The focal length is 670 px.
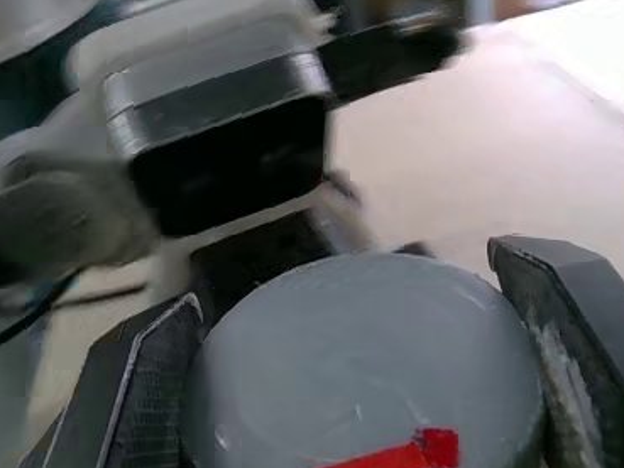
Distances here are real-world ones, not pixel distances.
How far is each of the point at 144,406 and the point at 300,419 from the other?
19mm

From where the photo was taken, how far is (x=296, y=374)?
8.8 centimetres

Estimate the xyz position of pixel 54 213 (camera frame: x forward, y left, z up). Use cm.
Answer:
(23.9, 9.4, 0.7)

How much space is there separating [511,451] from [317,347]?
29mm

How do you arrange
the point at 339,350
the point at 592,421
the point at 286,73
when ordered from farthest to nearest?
the point at 286,73
the point at 339,350
the point at 592,421

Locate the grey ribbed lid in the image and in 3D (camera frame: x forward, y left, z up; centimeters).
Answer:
(364,404), at (8.2, -0.7, -2.1)

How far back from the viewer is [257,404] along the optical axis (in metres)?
0.085

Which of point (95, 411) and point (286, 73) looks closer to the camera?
point (95, 411)

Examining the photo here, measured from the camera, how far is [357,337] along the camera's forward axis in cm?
9.1

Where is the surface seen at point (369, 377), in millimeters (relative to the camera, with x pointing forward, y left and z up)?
(85, -7, -19)

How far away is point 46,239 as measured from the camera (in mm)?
246

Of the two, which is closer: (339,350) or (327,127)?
(339,350)

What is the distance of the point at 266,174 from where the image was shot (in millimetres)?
141

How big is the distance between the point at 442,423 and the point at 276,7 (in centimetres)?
8.7

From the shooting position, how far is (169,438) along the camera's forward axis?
8.1 cm

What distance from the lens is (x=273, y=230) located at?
15.7 centimetres

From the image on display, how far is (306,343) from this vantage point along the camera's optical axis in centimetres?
9.2
